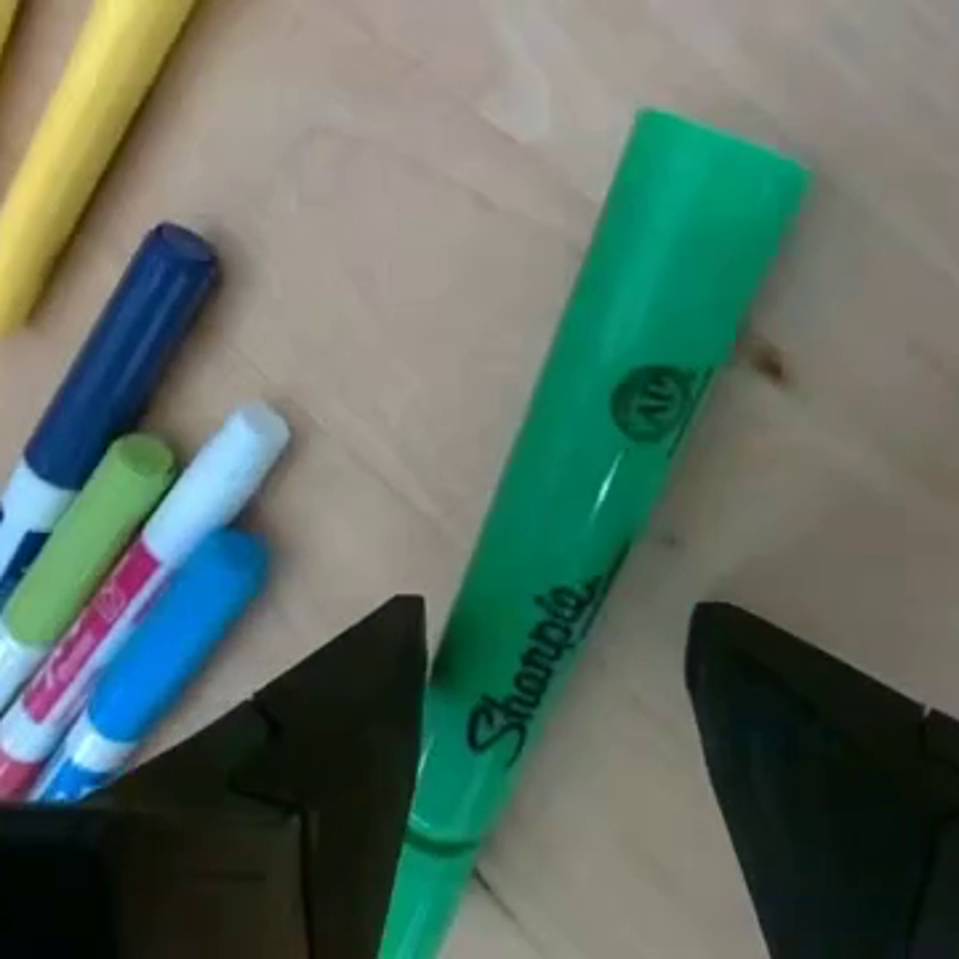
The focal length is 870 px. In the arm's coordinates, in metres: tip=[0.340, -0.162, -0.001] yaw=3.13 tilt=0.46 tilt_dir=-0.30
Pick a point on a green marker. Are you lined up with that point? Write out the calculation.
Green marker: at (600, 507)
Spot straight below the gripper: (567, 637)
Offset right in the image ≈ 0.008 m
Offset up in the image ≈ 0.020 m
Image right, in the arm's axes = (cos(yaw), sin(yaw)) = (cos(3.13), sin(3.13)) = (-1.000, 0.012)
Image up, in the arm's axes = (-sin(yaw), cos(yaw)) = (-0.012, -1.000)
Move = offset right * image right + offset up * image up = 0.008 * (-1.000, 0.012) + 0.020 * (-0.012, -1.000) = (-0.008, -0.020) m
Target = tip + move = (0.340, -0.162) + (-0.008, -0.020) = (0.332, -0.182) m
Distance to move = sqrt((-0.008)^2 + (-0.020)^2) = 0.022 m
Lined up (within 0.02 m)? 0.022 >= 0.02, so no
